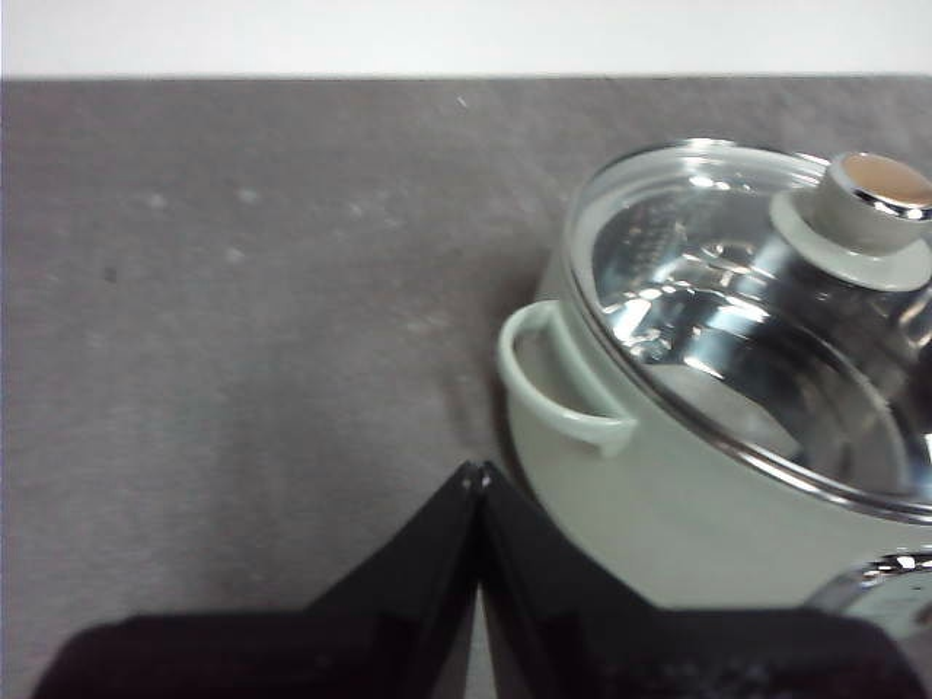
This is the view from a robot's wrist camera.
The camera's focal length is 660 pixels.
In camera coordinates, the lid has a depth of 15.7 inches.
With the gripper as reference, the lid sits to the right.
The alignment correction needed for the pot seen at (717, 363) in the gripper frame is 6.1 inches right and 3.4 inches down.
